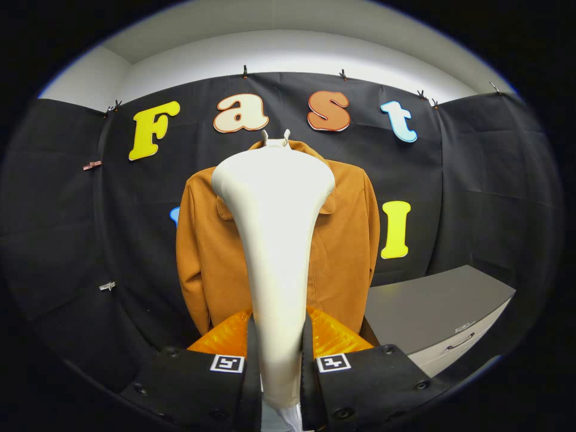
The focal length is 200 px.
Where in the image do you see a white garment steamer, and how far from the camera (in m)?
(275, 240), 0.106 m

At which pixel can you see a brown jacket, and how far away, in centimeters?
(205, 252), 35.5 centimeters

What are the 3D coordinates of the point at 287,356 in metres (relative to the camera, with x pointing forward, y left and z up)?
(0.095, 0.000, -0.102)

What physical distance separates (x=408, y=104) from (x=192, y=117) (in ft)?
3.644

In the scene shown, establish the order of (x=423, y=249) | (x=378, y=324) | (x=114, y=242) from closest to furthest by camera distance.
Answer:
(x=378, y=324) → (x=114, y=242) → (x=423, y=249)

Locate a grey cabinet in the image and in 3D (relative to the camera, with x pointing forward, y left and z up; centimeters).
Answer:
(433,306), at (33.9, -37.1, -25.3)

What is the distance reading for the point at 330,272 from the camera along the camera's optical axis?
0.371 m

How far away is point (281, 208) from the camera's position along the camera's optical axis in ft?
0.358

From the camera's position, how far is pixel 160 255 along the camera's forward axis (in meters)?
0.705

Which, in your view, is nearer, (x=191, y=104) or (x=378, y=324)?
(x=378, y=324)

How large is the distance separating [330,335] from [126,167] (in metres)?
1.037

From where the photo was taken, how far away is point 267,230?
0.350 feet

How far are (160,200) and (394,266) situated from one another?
114.4 centimetres

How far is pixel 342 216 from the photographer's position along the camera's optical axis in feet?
1.222

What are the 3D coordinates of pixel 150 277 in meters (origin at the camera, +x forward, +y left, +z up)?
(0.706, 0.639, -0.321)

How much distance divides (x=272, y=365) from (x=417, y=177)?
1034mm

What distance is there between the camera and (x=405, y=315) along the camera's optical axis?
34.1cm

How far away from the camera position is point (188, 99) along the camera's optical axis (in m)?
0.671

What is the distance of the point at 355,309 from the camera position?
1.196 ft
